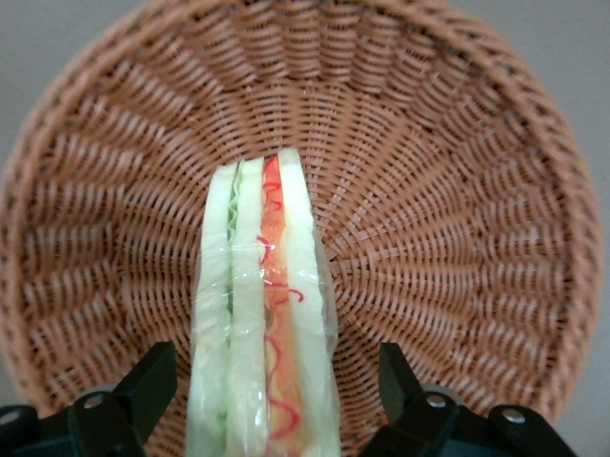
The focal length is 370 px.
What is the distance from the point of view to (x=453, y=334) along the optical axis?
0.728 feet

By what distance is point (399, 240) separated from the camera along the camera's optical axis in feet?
0.704

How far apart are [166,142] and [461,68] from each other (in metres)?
0.160

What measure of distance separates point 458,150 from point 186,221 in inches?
6.33

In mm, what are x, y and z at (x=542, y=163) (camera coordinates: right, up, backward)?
(115, 34, -179)

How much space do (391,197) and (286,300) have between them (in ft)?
0.338

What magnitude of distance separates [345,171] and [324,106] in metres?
0.039

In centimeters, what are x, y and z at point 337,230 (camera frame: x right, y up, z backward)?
(1.8, 0.2, -21.4)

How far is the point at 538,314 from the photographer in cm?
19.2

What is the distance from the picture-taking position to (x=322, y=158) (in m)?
0.210

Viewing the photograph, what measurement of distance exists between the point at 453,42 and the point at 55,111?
0.605ft

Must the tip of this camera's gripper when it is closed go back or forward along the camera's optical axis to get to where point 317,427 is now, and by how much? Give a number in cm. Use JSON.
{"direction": "back", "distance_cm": 4.7}

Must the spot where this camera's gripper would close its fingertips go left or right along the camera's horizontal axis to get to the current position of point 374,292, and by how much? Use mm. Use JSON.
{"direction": "right", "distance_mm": 51}

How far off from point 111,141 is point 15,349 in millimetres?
110

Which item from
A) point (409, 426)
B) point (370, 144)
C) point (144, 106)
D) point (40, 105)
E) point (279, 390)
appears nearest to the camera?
point (409, 426)

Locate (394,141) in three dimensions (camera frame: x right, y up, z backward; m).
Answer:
(0.049, 0.053, -0.211)

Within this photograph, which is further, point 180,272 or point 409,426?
point 180,272

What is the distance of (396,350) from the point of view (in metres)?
0.140

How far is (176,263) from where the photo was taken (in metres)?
0.214

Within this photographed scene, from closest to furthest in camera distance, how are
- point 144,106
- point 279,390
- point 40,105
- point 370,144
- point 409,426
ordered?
point 409,426 → point 279,390 → point 40,105 → point 144,106 → point 370,144

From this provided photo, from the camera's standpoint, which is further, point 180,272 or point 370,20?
point 180,272

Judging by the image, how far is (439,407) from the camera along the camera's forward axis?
103 mm

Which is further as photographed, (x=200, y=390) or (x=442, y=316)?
(x=442, y=316)

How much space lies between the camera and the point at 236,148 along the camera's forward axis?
0.681 feet

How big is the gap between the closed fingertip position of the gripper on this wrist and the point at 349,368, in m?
0.076

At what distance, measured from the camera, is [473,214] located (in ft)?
0.719

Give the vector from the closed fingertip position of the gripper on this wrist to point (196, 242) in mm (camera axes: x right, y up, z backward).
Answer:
(-51, 47, -49)
